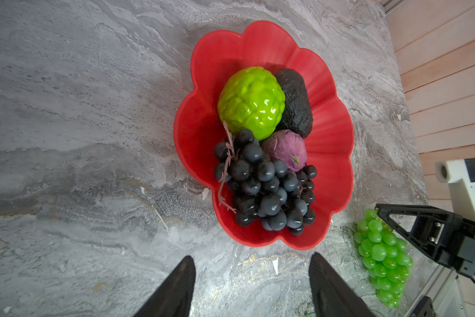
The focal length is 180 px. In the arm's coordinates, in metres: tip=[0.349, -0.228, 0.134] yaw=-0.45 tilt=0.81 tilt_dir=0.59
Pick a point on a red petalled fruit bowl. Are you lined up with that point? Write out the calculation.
Red petalled fruit bowl: pixel (227, 51)
Where the gripper would land if lowered straight down: (197, 232)
Gap right in the picture ≈ 0.011 m
Gap up in the picture ≈ 0.182 m
Picture right, in the arm's axes = (cos(yaw), sin(yaw)) = (cos(-0.45), sin(-0.45)) = (0.900, -0.435)
Picture up, in the arm's axes = (-sin(yaw), cos(yaw)) = (0.435, 0.900)
Move = gap right × picture right + gap up × picture up = 0.011 × (0.900, -0.435) + 0.182 × (0.435, 0.900) = (0.089, 0.159) m
Goal = tip + move = (0.349, -0.228) + (0.089, 0.159) = (0.438, -0.069) m
Length of the move = √(0.089² + 0.159²) = 0.182 m
Lined up (within 0.02 m)? 0.182 ≥ 0.02, so no
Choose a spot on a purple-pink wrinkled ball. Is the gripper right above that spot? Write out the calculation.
Purple-pink wrinkled ball: pixel (284, 145)
Where the gripper would land if lowered straight down: (197, 232)
Gap right in the picture ≈ 0.079 m
Gap up in the picture ≈ 0.088 m
Picture right, in the arm's axes = (cos(yaw), sin(yaw)) = (cos(-0.45), sin(-0.45)) = (0.900, -0.435)
Picture up, in the arm's axes = (-sin(yaw), cos(yaw)) = (0.435, 0.900)
Move = gap right × picture right + gap up × picture up = 0.079 × (0.900, -0.435) + 0.088 × (0.435, 0.900) = (0.109, 0.045) m
Goal = tip + move = (0.349, -0.228) + (0.109, 0.045) = (0.458, -0.183) m
Length of the move = √(0.109² + 0.045²) = 0.118 m
Lined up (within 0.02 m)? 0.118 ≥ 0.02, so no
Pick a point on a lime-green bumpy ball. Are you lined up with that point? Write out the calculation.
Lime-green bumpy ball: pixel (250, 103)
Where the gripper would land if lowered straight down: (197, 232)
Gap right in the picture ≈ 0.026 m
Gap up in the picture ≈ 0.116 m
Picture right, in the arm's axes = (cos(yaw), sin(yaw)) = (cos(-0.45), sin(-0.45)) = (0.900, -0.435)
Picture up, in the arm's axes = (-sin(yaw), cos(yaw)) = (0.435, 0.900)
Move = gap right × picture right + gap up × picture up = 0.026 × (0.900, -0.435) + 0.116 × (0.435, 0.900) = (0.074, 0.093) m
Goal = tip + move = (0.349, -0.228) + (0.074, 0.093) = (0.423, -0.135) m
Length of the move = √(0.074² + 0.093²) = 0.119 m
Lined up (within 0.02 m)? 0.119 ≥ 0.02, so no
